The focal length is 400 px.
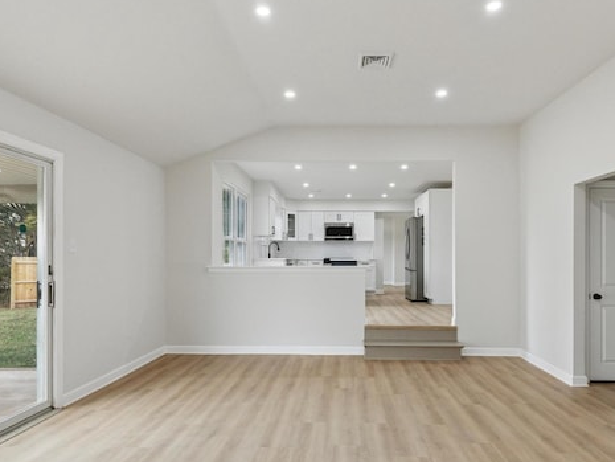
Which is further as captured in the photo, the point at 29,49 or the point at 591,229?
the point at 591,229

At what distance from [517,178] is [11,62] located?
4943 millimetres

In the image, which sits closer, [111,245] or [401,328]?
[111,245]

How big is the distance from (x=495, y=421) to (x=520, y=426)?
0.56 feet

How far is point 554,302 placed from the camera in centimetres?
395

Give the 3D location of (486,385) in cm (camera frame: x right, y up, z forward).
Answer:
(171, -148, 369)

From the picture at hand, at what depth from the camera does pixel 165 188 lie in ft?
17.1

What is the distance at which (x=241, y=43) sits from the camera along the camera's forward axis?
10.3ft

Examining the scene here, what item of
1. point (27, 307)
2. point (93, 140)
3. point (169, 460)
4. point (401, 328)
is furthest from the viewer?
point (401, 328)

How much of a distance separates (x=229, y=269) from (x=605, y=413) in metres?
4.04

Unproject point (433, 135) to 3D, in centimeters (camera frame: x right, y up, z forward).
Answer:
(158, 118, 495)

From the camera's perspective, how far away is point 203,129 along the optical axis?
448 cm

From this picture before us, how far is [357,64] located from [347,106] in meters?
0.96

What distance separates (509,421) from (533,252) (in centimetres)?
221

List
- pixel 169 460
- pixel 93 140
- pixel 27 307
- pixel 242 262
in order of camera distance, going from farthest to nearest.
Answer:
1. pixel 242 262
2. pixel 93 140
3. pixel 27 307
4. pixel 169 460

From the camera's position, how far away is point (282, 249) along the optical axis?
9891 mm

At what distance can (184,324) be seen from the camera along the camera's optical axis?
510 centimetres

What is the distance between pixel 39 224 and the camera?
130 inches

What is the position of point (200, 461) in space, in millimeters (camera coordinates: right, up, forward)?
(-638, -1386, 2414)

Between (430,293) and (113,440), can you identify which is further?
(430,293)

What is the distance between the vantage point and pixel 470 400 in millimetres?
3318

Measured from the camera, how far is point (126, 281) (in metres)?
4.29

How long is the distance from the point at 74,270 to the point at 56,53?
175 cm
